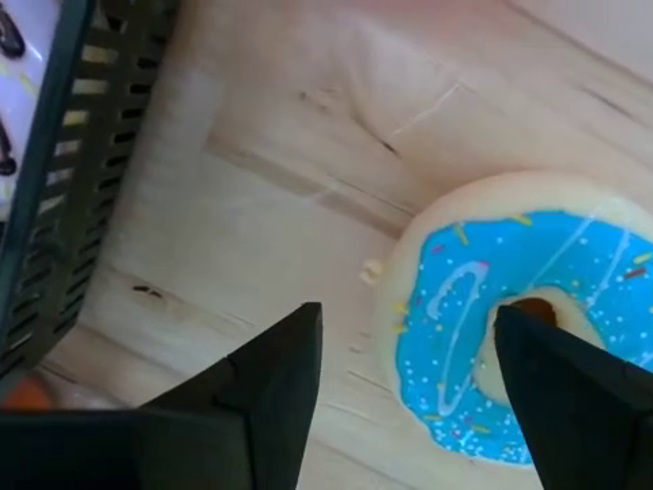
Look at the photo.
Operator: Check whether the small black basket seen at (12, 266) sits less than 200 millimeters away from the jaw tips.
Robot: Yes
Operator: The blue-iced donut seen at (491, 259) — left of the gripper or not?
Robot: No
